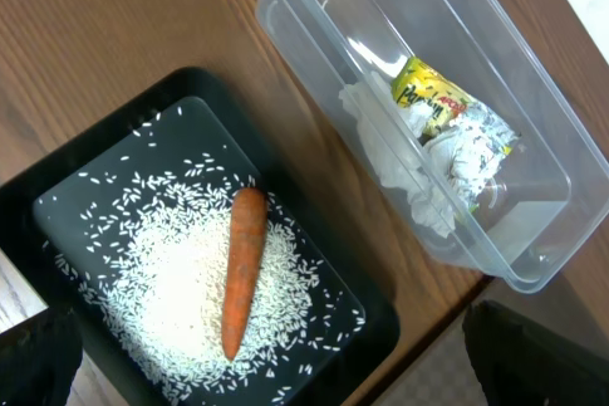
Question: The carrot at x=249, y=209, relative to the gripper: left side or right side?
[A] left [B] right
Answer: A

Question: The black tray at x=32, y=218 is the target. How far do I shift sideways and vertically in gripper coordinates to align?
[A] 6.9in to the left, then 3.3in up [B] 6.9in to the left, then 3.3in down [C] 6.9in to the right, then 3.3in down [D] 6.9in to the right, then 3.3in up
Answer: B

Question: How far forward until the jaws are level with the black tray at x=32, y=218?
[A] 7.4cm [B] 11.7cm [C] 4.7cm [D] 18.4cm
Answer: D

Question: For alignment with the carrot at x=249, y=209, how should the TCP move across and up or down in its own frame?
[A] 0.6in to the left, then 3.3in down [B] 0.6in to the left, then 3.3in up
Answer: A

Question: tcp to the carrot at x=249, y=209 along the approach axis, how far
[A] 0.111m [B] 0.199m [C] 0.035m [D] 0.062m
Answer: B

